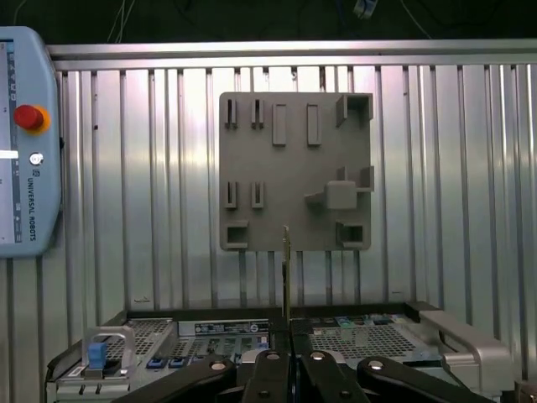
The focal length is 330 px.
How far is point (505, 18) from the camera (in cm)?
131.0
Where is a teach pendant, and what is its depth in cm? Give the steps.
Location: (24, 142)
Edges: (30, 28), (30, 256)
Span in pixels = 256 − 28 = 228 px
Actual span ≈ 29.3 cm
Distance = focal length × actual span / span in pixels = 330 × 29.3 / 228 = 42.4 cm
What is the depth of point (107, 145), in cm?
45.7
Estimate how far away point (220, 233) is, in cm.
45.2
